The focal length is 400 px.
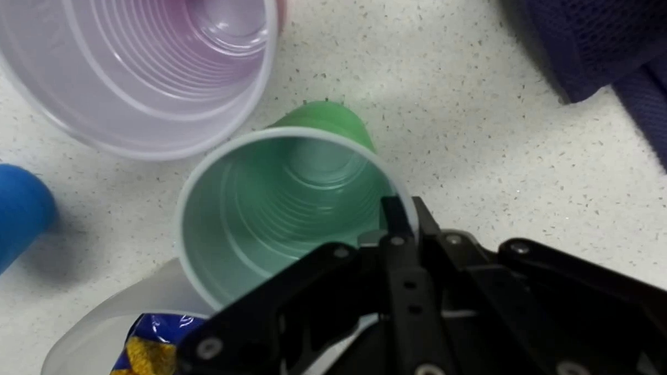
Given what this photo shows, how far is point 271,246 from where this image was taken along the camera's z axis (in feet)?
0.690

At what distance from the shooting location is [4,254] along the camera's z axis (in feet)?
0.791

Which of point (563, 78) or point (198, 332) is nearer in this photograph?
point (198, 332)

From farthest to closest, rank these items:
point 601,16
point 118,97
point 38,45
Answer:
point 601,16 > point 118,97 > point 38,45

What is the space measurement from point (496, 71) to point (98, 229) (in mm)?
298

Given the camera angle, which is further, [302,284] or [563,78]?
[563,78]

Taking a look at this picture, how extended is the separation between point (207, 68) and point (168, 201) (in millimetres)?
119

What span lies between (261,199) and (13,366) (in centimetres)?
35.4

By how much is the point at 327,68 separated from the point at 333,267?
159mm

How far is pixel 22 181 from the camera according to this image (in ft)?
0.891

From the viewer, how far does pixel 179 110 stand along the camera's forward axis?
0.545 ft

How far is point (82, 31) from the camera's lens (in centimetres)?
15.2

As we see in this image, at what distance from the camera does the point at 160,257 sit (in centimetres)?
31.2

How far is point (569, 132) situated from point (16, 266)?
0.422 m

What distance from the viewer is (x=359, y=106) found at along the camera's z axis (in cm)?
25.0

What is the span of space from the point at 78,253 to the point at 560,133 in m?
0.357

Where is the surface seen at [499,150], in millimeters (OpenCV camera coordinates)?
(104, -24, 255)

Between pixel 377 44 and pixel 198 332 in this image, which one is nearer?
pixel 198 332

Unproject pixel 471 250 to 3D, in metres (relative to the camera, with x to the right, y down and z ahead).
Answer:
(0.042, 0.019, 0.123)

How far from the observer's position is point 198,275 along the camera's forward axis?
0.533ft

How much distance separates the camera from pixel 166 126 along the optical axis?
0.154 metres

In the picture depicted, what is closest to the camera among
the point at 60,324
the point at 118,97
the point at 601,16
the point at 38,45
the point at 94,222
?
the point at 38,45

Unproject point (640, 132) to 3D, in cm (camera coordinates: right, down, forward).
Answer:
(18.4, -3.3, 24.4)
